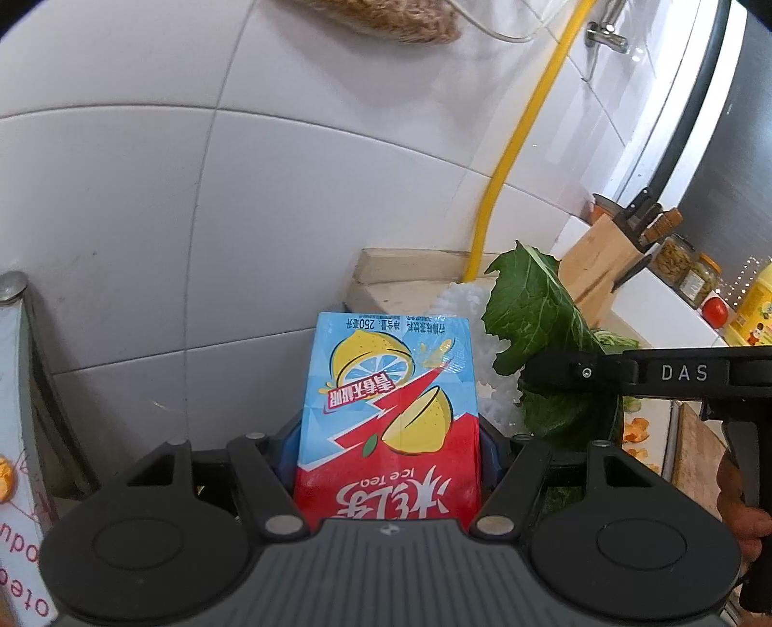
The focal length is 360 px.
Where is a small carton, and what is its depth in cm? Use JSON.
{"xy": [390, 434], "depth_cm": 10.8}
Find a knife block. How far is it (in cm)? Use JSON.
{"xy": [604, 253], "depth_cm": 62.2}
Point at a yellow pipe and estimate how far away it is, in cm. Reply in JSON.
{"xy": [502, 172], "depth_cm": 48.3}
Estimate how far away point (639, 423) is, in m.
0.388
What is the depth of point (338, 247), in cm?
41.6
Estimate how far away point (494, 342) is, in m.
0.210
